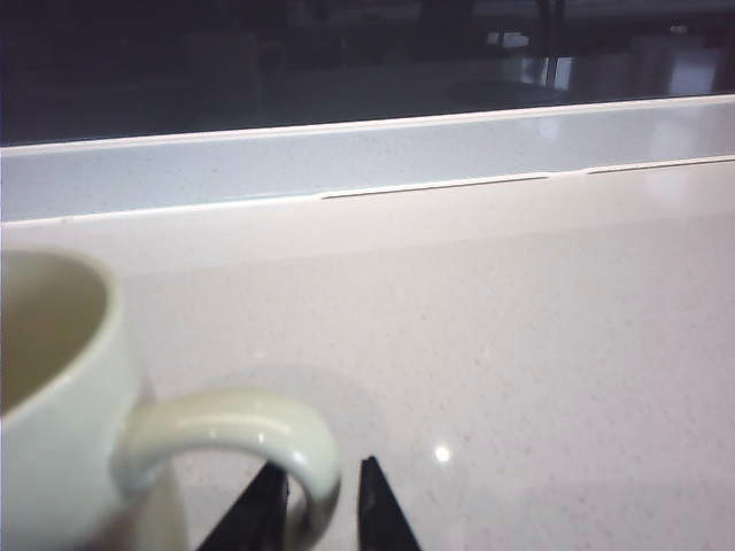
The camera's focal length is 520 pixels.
Input: is the surface at (7,383) more distant from the lens than the surface at (210,299)
Yes or no?
Output: No
Input: What's the z-distance of the surface at (544,183) from the camera in centimetres? Just the number.
Output: 43.8
Input: Can you tell how far the surface at (246,216) is from the camera in centimetres? Just the number.
Output: 39.4
